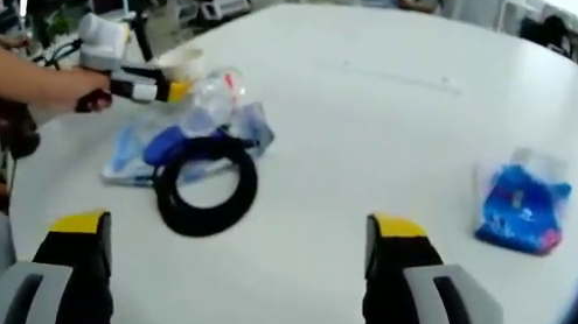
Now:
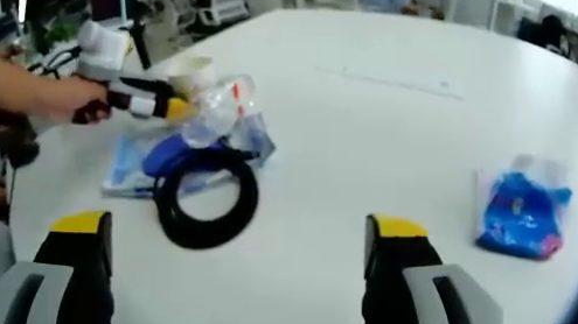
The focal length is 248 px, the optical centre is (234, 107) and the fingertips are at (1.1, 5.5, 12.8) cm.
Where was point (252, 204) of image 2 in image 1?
[252, 192]
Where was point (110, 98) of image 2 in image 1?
[112, 86]
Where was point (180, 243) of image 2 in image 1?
[179, 230]
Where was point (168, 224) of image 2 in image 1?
[167, 212]
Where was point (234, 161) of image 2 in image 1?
[233, 149]
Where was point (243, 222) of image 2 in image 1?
[242, 209]
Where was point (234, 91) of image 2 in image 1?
[227, 82]
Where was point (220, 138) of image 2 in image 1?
[219, 127]
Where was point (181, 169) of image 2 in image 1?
[181, 158]
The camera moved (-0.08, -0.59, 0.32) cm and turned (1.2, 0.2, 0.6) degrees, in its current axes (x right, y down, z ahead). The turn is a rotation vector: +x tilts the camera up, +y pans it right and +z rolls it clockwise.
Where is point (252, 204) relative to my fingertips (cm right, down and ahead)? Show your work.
In image 1: (252, 192)
Lens distortion: small
Corrected for the turn = (252, 192) rotated by (-1.2, -0.2, -0.6) degrees = (252, 198)
Parallax in y = 198 - 204 = -6 px, too small to triangulate
Depth by eye ~ 21.6 cm
Right of the camera ~ 1.7 cm
Down from the camera ~ 9.0 cm
Offset = (right, down, depth) - fingertips = (1.7, 9.0, 21.6) - (1.1, 5.5, 12.8) = (0.6, 3.5, 8.8) cm
Between the fingers? no
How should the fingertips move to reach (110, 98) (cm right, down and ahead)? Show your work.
In image 1: (112, 86)
Lens distortion: too large to triangulate
Depth by eye ~ 29.5 cm
Right of the camera ~ -16.1 cm
Down from the camera ~ -1.2 cm
Offset = (right, down, depth) - fingertips = (-16.1, -1.2, 29.5) - (1.1, 5.5, 12.8) = (-17.2, -6.7, 16.7) cm
Between the fingers? no
